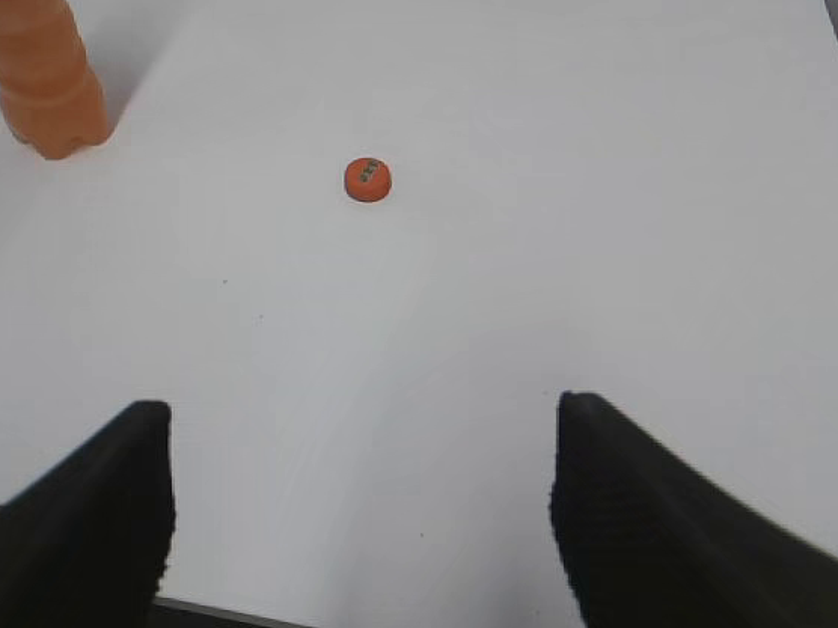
For the jaws to point directly at the bottle, the camera frame direction is up.
The left/right displacement of the bottle relative to the tool tip is 0.18 meters to the left.
Distance from the fingertips to the small orange cap: 0.35 meters.
The axial distance from the jaws to the bottle is 0.34 meters.
